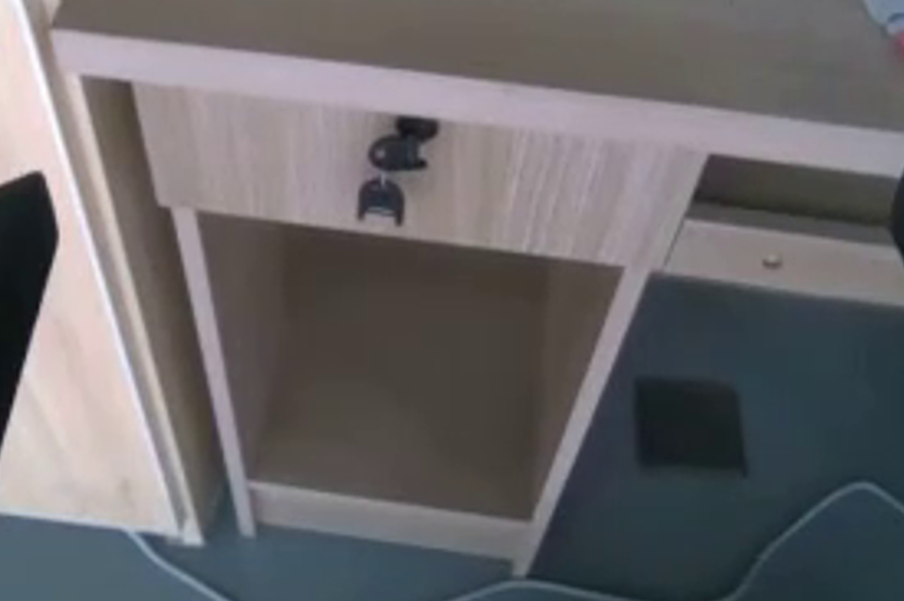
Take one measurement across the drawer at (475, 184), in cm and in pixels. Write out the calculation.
Real size ≈ 29.5 cm
Edge pixels: (146, 143), (681, 211)
Size in the image = sqrt((681 - 146)^2 + (211 - 143)^2) = 539 px
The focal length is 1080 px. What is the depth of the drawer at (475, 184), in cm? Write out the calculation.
Distance = focal length * real size / size in the image = 1080 * 29.5 / 539 = 59.1 cm
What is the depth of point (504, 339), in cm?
114.4
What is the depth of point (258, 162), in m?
0.592
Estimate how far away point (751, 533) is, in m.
1.184
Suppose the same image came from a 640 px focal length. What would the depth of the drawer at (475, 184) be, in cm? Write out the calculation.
Distance = focal length * real size / size in the image = 640 * 29.5 / 539 = 35.0 cm
